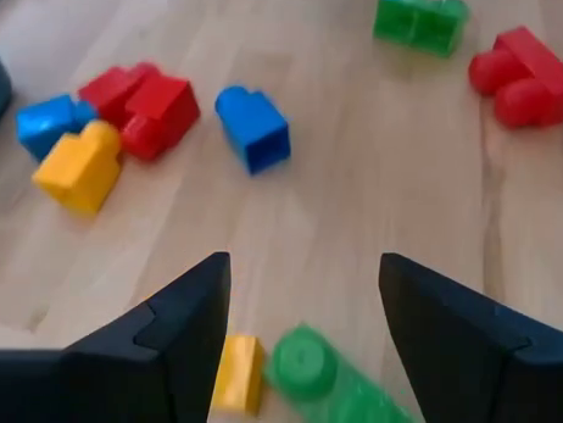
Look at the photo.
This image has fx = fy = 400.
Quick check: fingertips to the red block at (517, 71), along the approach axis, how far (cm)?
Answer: 17.0 centimetres.
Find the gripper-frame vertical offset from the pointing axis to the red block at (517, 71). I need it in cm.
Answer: 5.2 centimetres up.
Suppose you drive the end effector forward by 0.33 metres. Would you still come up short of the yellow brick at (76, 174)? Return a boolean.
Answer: False
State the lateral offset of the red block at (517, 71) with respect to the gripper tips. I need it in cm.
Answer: 15.0 centimetres to the right.
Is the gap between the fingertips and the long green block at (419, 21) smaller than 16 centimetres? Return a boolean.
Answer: False
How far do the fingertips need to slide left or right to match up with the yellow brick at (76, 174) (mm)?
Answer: 127 millimetres to the left.
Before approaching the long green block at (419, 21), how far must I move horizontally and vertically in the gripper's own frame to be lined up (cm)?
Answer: 10.2 centimetres to the right; 8.6 centimetres up.
